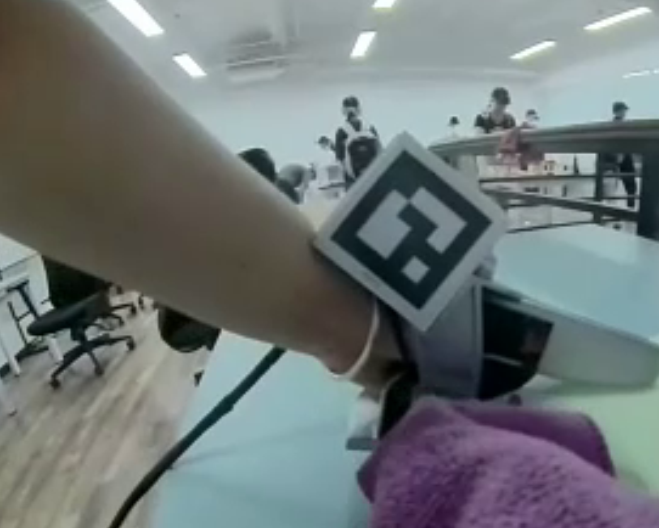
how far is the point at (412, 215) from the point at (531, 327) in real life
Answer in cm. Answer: 7.5 centimetres
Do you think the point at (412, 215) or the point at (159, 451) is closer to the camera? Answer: the point at (412, 215)
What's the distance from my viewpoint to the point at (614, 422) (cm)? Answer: 12.2 centimetres
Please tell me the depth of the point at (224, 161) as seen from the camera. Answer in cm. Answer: 15.7 centimetres
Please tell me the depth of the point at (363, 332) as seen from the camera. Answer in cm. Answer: 17.1 centimetres
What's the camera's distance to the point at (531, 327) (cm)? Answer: 14.9 centimetres
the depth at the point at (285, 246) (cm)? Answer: 16.2 centimetres
